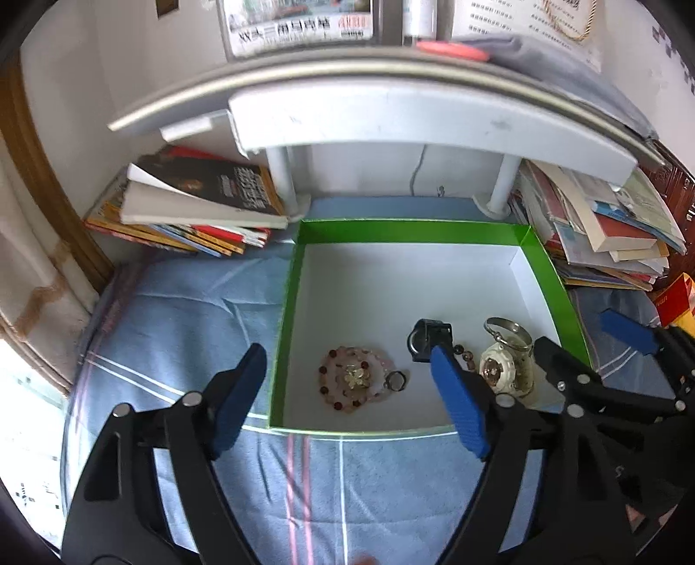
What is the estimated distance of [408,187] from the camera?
454 mm

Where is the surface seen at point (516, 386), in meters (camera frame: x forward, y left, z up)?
(0.203, -0.161, -0.105)

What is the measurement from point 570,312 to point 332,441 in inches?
10.32

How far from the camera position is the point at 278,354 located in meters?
0.187

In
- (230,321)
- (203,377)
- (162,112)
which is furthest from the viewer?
(230,321)

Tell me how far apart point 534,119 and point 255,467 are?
32.1 cm

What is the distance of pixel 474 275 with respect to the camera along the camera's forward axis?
31.4 centimetres

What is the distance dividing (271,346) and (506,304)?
0.278m

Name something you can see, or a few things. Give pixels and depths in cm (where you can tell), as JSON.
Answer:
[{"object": "green box", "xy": [560, 287], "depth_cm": 21.3}, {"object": "brown bead bracelet", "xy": [464, 351]}]

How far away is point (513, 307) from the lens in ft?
0.924

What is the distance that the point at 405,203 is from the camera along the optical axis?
0.439 meters

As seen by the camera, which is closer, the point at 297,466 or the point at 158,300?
the point at 297,466

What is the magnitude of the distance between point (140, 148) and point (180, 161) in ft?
0.486

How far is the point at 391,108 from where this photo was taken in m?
0.093

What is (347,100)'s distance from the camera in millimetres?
90

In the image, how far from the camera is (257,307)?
0.969ft

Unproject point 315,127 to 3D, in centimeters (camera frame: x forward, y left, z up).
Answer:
(10.0, 1.4, 6.3)

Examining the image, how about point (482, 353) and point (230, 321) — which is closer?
point (482, 353)
